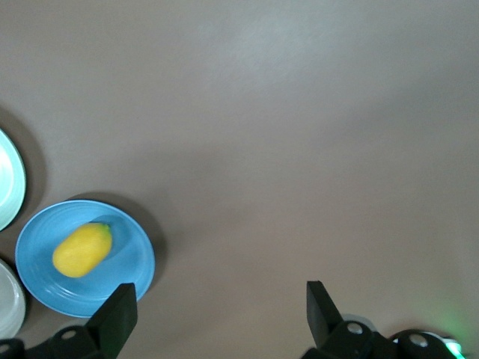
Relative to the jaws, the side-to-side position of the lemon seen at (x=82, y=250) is 0.20 metres left.
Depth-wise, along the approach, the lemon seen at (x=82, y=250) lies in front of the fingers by 0.22 metres.
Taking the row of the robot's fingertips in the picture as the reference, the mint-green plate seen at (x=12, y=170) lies above it.
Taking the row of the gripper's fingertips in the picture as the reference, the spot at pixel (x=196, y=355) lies below it.
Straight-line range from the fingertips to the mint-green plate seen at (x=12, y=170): 0.39 metres.
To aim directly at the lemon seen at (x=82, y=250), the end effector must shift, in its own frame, down.
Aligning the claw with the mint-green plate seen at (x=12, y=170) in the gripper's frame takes 0.30 metres left and 0.05 metres up.
